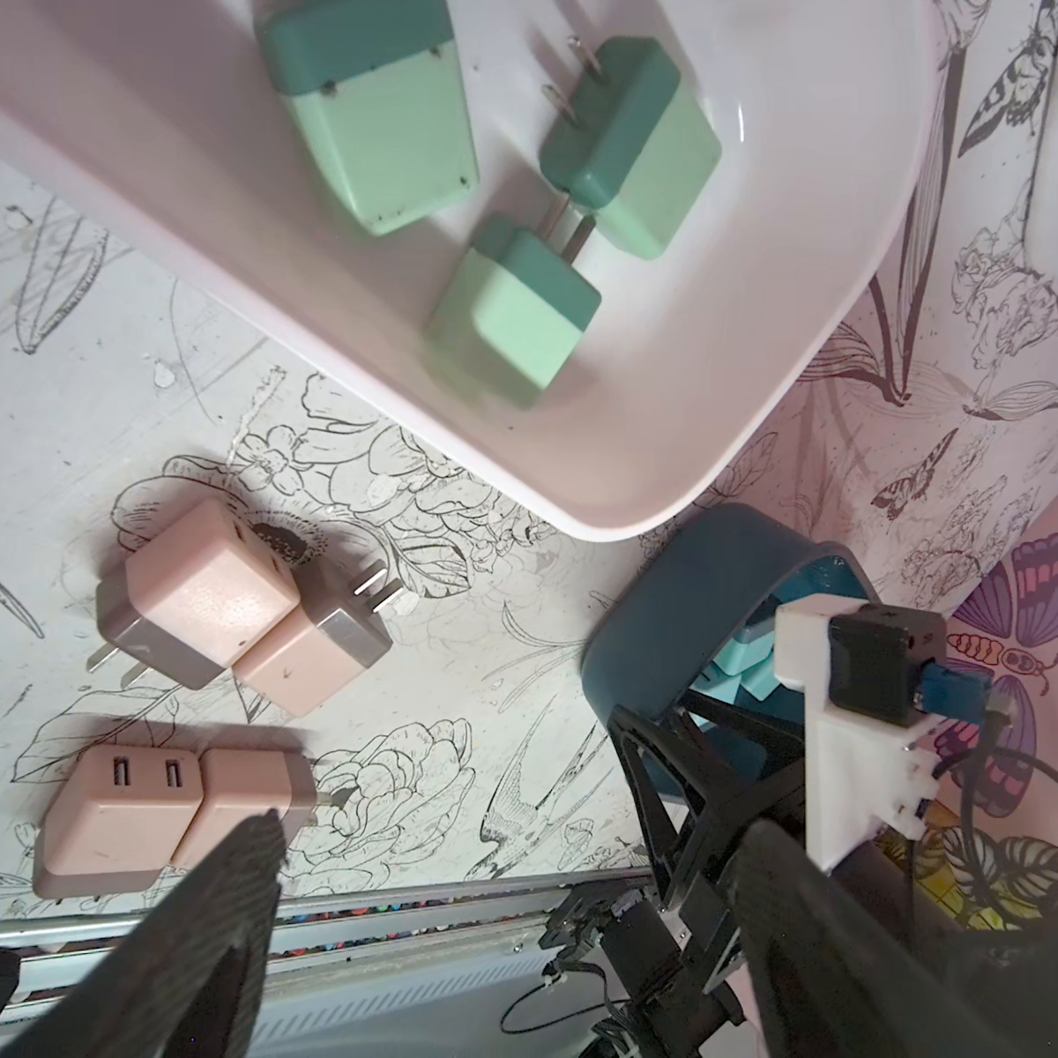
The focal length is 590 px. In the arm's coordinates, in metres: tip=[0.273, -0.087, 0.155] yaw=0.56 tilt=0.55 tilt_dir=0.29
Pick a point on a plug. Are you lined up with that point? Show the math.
Plug: at (126, 802)
Going straight down, the gripper lands at: (288, 451)
Gap right in the image ≈ -0.081 m
Gap up in the image ≈ -0.098 m
Image right, in the arm's axes = (cos(yaw), sin(yaw)) = (cos(0.56), sin(0.56)) = (0.847, 0.531)
Image up, in the arm's axes = (-sin(yaw), cos(yaw)) = (-0.531, 0.847)
Move = gap right × image right + gap up × image up = -0.081 × (0.847, 0.531) + (-0.098) × (-0.531, 0.847) = (-0.017, -0.126) m
Target = tip + move = (0.273, -0.087) + (-0.017, -0.126) = (0.256, -0.213) m
Length of the move = √((-0.017)² + (-0.126)²) = 0.127 m
Lined up (within 0.02 m)? 0.127 ≥ 0.02, so no
